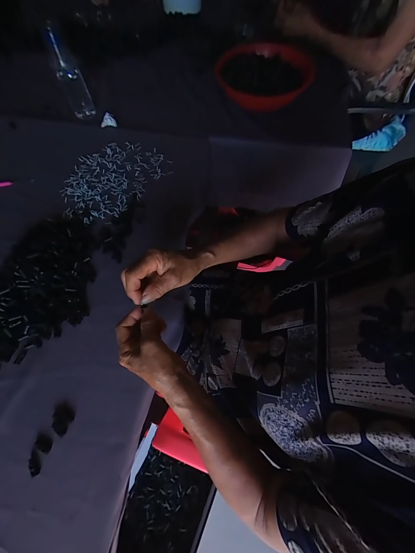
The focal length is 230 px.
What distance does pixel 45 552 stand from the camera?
305mm

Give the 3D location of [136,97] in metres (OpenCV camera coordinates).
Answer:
(-0.226, -0.570, 0.741)

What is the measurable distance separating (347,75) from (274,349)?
821 millimetres

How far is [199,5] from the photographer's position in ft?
2.697

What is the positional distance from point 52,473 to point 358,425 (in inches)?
15.97

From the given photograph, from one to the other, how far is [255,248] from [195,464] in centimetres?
36.4

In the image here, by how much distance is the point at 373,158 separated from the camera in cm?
83.0

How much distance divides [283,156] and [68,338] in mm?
666

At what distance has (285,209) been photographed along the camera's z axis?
823 millimetres

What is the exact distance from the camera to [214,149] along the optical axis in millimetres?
632

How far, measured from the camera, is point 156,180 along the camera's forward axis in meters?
0.548

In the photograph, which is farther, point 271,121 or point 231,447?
point 271,121

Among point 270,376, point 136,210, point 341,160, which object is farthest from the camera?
point 341,160

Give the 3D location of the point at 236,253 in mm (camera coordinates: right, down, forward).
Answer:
(51, -40, 407)

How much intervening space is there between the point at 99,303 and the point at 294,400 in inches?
13.93

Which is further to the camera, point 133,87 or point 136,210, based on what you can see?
point 133,87

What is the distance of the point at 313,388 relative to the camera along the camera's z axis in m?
0.229

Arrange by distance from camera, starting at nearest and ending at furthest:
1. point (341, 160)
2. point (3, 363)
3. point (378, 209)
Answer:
1. point (378, 209)
2. point (3, 363)
3. point (341, 160)

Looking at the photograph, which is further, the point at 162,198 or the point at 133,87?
the point at 133,87

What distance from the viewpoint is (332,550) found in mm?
187

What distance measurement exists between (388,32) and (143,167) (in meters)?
0.680

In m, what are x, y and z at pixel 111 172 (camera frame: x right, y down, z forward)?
(-0.231, -0.250, 0.559)

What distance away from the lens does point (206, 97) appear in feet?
2.027
